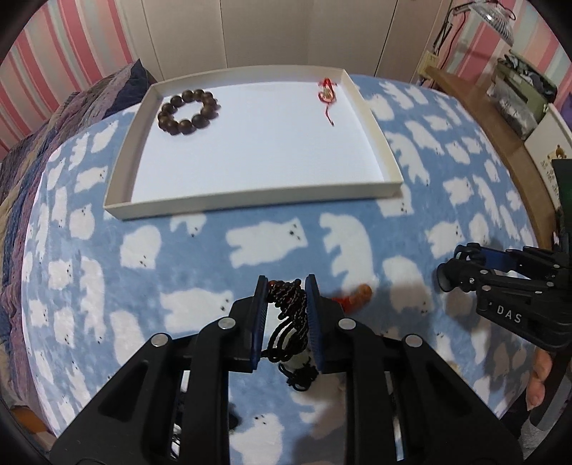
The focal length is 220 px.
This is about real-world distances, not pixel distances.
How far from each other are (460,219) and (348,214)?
0.603 ft

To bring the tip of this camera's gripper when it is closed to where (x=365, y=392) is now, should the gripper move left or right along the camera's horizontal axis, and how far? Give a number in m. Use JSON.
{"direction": "right", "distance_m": 0.021}

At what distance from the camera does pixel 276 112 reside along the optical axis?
0.285m

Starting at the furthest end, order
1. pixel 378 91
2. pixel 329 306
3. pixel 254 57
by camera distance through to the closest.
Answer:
1. pixel 254 57
2. pixel 378 91
3. pixel 329 306

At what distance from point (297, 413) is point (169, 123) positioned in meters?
0.372

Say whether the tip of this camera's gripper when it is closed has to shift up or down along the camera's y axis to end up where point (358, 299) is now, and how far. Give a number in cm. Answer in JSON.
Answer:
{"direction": "down", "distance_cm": 3.4}

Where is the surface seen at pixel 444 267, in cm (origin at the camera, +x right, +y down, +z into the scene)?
(15.9, 3.9, 17.7)

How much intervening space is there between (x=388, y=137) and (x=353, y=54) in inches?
38.65

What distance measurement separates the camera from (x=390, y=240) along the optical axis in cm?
22.6

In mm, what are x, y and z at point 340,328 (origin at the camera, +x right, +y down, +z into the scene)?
(20, 36, 71)

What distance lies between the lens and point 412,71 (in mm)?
941

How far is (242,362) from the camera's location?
0.200 feet

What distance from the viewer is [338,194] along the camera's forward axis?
223 millimetres

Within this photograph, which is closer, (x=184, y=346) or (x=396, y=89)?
(x=184, y=346)

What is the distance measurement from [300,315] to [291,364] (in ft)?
0.312

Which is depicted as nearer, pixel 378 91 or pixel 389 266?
pixel 389 266

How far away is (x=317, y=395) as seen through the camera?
0.162 metres

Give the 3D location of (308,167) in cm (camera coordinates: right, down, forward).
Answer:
(2.7, -7.1, 25.2)

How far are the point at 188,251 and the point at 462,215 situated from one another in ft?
1.187

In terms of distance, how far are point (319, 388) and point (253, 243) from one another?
157mm

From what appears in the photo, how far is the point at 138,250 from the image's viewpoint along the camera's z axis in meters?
0.202

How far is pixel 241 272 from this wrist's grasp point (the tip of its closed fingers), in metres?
0.085

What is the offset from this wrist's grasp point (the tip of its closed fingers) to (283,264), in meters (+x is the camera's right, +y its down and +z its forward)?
(-0.002, 0.000, 0.078)

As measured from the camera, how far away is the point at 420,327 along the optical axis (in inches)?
7.45

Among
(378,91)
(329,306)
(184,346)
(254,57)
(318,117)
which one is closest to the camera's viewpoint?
(184,346)

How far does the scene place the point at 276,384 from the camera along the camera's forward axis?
6.50 inches

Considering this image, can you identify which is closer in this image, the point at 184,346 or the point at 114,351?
the point at 184,346
